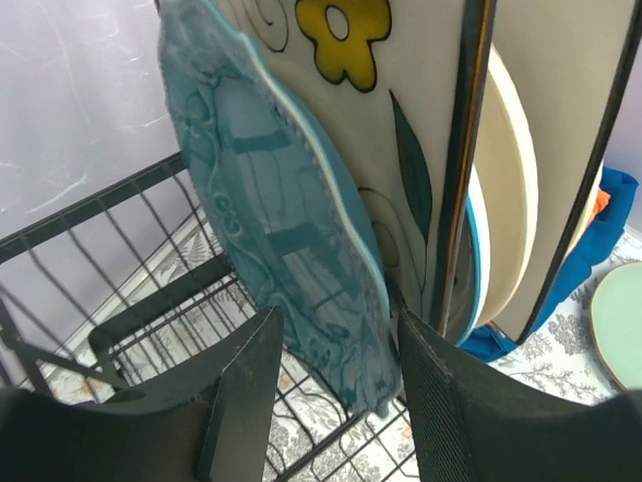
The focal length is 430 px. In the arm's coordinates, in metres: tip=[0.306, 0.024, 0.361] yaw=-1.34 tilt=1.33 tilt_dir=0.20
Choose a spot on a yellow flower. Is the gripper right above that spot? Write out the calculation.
Yellow flower: pixel (343, 27)
Going straight down, the gripper lands at: (295, 417)
Error right in the image: about -0.007 m (measured parallel to the ground, though from here the point appears right of the landing spot)
Error up in the image: about 0.071 m
Image right, in the arm's axes = (cos(yaw), sin(yaw)) = (cos(-1.34), sin(-1.34)) = (0.229, -0.973)
Image up, in the arm's axes = (-sin(yaw), cos(yaw)) = (0.973, 0.229)
Move = error right * image right + error up * image up = -0.007 * (0.229, -0.973) + 0.071 * (0.973, 0.229) = (0.067, 0.023) m
Goal = tip + move = (0.306, 0.024) + (0.067, 0.023) = (0.373, 0.047) m
Distance to move = sqrt(0.067^2 + 0.023^2) = 0.071 m
Lined up (within 0.02 m)? 0.071 >= 0.02, so no
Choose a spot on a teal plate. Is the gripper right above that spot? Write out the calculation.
Teal plate: pixel (282, 204)
Going straight down, the gripper lands at: (295, 417)
Error right in the image: about -0.024 m
Error up in the image: about 0.070 m
Image right, in the arm's axes = (cos(yaw), sin(yaw)) = (cos(-1.34), sin(-1.34)) = (0.229, -0.973)
Image up, in the arm's axes = (-sin(yaw), cos(yaw)) = (0.973, 0.229)
Move = error right * image right + error up * image up = -0.024 * (0.229, -0.973) + 0.070 * (0.973, 0.229) = (0.063, 0.039) m
Goal = tip + move = (0.306, 0.024) + (0.063, 0.039) = (0.369, 0.063) m
Distance to move = sqrt(0.063^2 + 0.039^2) = 0.074 m
Lined up (within 0.02 m)? 0.074 >= 0.02, so no
